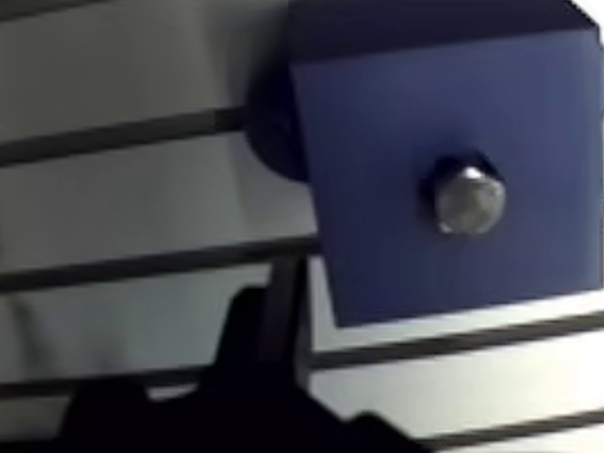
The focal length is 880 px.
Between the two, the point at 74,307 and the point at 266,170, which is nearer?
the point at 266,170

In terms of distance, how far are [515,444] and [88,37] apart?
23.2 cm

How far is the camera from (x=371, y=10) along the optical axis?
0.236m

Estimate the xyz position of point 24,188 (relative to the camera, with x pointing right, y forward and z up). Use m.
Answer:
(-0.097, 0.296, 0.012)

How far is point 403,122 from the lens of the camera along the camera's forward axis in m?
0.207

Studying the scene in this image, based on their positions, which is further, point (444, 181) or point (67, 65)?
point (67, 65)

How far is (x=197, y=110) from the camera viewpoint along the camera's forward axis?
28.1cm

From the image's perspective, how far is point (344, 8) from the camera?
0.244 meters

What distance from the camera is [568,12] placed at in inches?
8.18

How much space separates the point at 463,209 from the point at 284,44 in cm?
9.2

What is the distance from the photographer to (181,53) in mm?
272

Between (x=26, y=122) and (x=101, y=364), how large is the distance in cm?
10.1

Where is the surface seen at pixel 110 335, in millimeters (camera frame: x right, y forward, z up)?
(-72, 325, -41)

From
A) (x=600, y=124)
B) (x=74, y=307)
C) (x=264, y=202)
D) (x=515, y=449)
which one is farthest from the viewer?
(x=515, y=449)

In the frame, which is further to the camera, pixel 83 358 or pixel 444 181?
pixel 83 358

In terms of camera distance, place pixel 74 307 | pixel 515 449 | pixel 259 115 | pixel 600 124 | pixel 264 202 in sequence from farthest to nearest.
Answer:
pixel 515 449, pixel 74 307, pixel 264 202, pixel 259 115, pixel 600 124

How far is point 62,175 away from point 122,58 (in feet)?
0.158

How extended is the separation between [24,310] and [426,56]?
0.194 meters

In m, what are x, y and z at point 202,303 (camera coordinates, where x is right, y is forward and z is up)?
(-0.036, 0.317, -0.028)

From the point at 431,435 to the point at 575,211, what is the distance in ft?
0.510

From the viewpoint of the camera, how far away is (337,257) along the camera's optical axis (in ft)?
0.736

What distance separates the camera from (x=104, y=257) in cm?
30.8

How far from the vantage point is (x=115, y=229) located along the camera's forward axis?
0.303 meters
